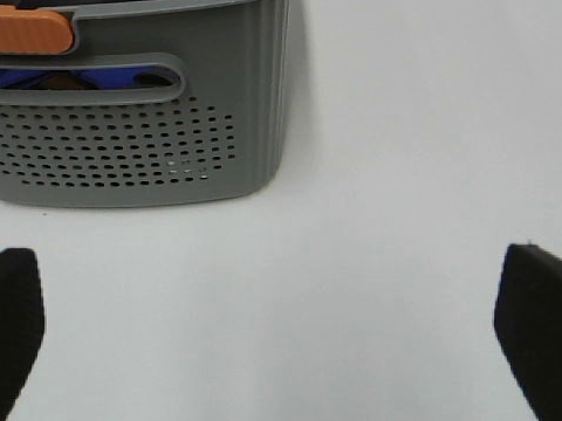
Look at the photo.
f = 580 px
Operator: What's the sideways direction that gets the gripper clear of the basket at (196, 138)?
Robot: right
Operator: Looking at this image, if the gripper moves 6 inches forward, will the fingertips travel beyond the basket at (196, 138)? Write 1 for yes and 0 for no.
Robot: 0
